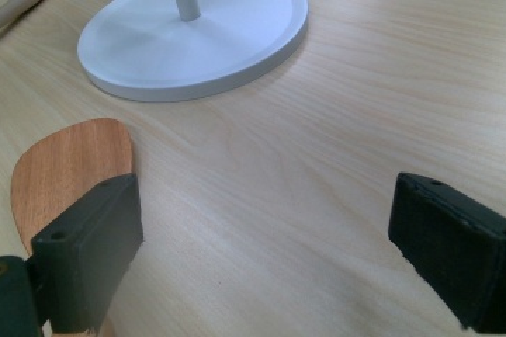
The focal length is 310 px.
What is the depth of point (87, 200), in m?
0.079
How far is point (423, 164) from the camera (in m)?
0.162
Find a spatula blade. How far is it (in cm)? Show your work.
Position in the image: (70, 169)
Edge pixels: (13, 214), (123, 125)
Size in pixels = √((123 - 13)² + (214 - 125)²) = 141 px
Physical size ≈ 8.0 cm
Distance from the camera = focal length · physical size / size in pixels = 310 · 8.0 / 141 = 17.6 cm
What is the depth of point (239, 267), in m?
0.141
